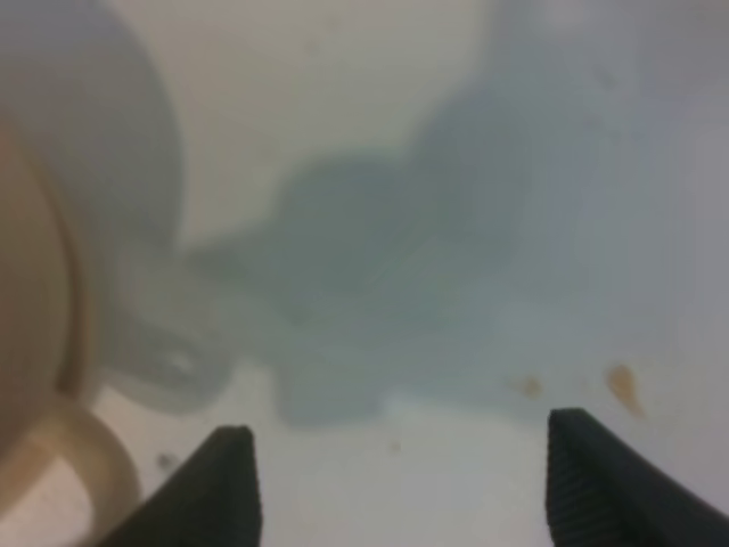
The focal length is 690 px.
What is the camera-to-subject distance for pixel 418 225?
0.538ft

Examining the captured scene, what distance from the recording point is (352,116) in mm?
160

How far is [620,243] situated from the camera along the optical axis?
0.173 meters

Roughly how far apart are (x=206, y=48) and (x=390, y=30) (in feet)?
0.135

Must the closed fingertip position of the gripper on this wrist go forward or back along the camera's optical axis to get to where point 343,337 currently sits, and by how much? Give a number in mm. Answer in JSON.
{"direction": "forward", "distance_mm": 44}

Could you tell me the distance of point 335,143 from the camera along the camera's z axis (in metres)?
0.159

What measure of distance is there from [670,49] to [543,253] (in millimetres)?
58

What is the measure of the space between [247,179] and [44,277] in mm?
47

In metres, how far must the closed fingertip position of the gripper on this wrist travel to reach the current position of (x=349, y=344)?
0.047

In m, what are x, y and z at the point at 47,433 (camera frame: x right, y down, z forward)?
(-0.068, 0.034, 0.149)

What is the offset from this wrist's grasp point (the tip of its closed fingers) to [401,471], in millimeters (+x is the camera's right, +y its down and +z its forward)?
(6, 18, 49)

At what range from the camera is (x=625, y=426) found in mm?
177

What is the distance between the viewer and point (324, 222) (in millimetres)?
161

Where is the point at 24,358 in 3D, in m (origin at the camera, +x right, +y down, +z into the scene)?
(-0.071, 0.017, 0.145)

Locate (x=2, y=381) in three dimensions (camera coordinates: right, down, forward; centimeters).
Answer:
(-7.4, 2.2, 14.2)

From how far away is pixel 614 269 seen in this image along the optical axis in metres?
0.173

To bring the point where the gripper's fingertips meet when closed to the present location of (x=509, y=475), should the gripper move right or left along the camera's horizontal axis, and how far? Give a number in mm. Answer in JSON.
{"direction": "right", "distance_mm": 33}

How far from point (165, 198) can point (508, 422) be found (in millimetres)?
97

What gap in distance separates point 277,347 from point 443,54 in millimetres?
78

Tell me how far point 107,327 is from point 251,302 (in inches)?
1.24

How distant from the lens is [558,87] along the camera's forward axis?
0.546 ft

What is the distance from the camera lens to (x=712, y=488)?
0.184 m
